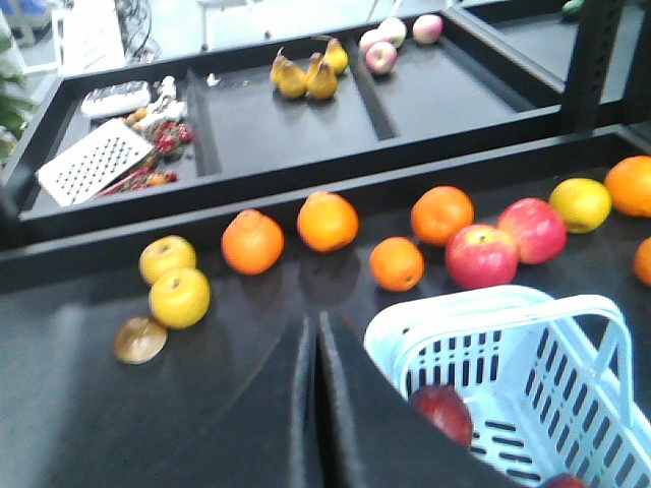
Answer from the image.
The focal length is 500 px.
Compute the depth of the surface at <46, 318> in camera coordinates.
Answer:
Approximately 767 mm.
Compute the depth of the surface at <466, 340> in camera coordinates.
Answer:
Approximately 550 mm.
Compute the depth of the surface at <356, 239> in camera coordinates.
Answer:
Approximately 834 mm.
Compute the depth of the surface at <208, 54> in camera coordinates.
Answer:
Approximately 1414 mm.
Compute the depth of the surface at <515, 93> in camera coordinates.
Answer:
Approximately 1176 mm.
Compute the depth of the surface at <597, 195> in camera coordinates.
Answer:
Approximately 741 mm.
